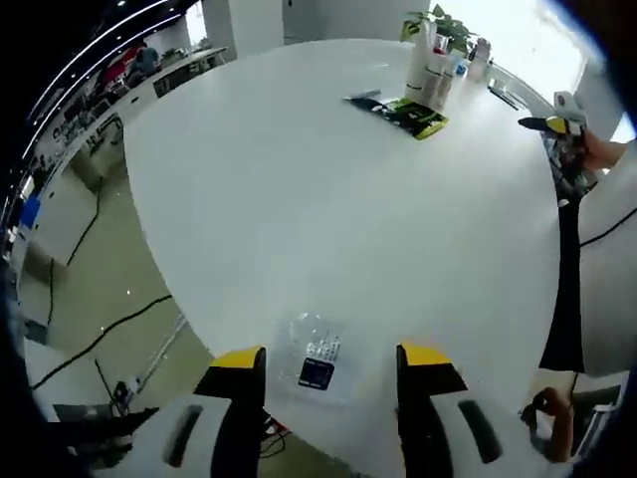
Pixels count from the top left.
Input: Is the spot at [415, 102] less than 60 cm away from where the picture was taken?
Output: Yes.
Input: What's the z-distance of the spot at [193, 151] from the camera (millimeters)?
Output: 240 mm.
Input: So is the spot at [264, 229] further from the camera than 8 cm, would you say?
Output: Yes.
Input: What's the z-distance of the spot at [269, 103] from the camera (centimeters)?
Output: 29.2 cm.
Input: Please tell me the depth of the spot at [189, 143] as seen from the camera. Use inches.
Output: 9.9 in.
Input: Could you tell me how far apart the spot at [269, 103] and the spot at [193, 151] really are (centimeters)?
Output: 15.7 cm.
